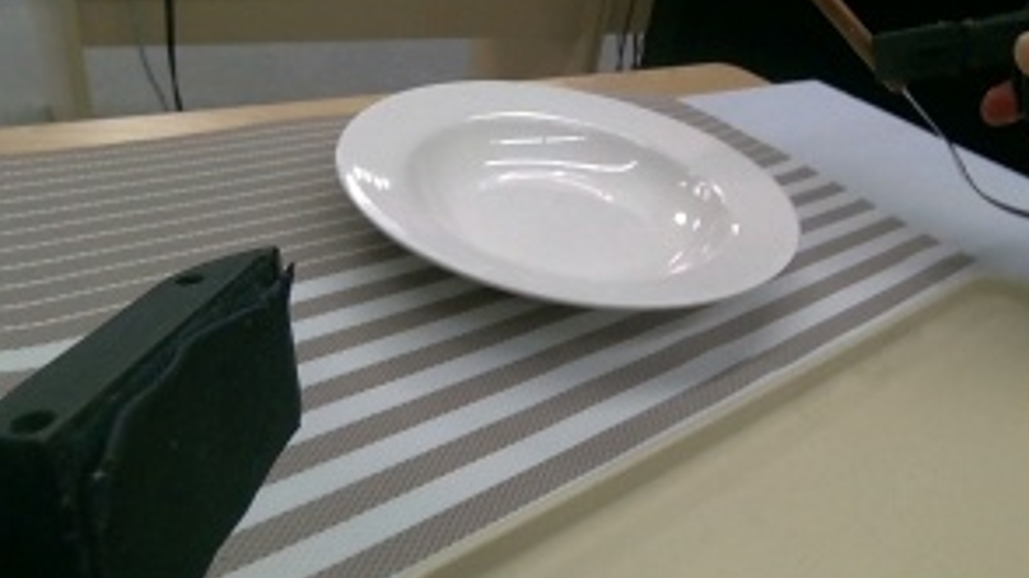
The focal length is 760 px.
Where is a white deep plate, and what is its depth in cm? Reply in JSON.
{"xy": [544, 183], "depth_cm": 40.2}
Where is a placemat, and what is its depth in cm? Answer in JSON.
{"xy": [481, 390], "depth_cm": 27.1}
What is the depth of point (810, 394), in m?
0.299
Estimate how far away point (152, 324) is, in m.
0.070
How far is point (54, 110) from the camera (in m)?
1.640
